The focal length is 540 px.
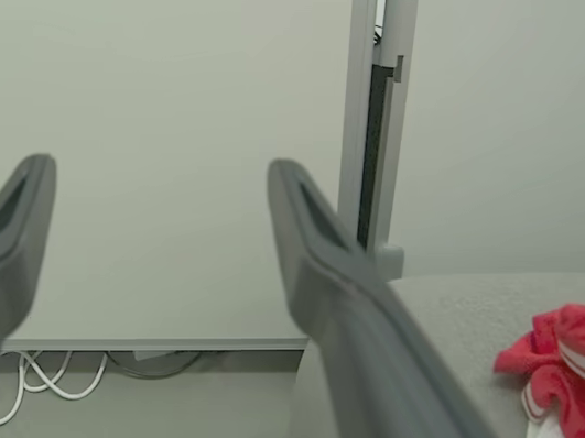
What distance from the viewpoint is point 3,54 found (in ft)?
1.975

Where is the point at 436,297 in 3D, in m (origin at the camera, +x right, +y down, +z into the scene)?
(0.116, 0.064, 0.502)

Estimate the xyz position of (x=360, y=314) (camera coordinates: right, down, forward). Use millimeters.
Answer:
(9, 13, 81)

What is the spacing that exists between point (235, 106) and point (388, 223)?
27.6 centimetres

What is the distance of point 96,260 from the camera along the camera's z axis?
0.753 meters

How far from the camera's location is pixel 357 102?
0.719 meters

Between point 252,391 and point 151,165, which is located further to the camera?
point 252,391

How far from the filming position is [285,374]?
91.2 centimetres

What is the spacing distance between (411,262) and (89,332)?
0.485 m

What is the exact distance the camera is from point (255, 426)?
0.813 meters

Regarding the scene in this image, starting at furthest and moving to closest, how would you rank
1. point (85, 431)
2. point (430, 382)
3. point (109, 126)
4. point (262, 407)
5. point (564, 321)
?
point (262, 407)
point (85, 431)
point (109, 126)
point (564, 321)
point (430, 382)

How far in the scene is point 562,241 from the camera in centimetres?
86.2

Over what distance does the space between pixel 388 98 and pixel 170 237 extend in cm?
34.6

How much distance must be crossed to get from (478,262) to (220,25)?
500 mm

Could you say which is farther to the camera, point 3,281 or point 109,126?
point 109,126

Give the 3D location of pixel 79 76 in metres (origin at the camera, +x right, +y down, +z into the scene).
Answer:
(-0.266, -0.178, 0.633)

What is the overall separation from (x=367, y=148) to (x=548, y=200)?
10.17 inches

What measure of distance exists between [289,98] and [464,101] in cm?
22.3

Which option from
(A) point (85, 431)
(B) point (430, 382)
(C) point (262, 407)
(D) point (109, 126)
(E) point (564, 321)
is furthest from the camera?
(C) point (262, 407)

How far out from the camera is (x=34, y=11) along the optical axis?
23.11 inches

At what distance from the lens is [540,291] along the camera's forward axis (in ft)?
1.684

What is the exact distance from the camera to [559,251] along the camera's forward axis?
2.848ft
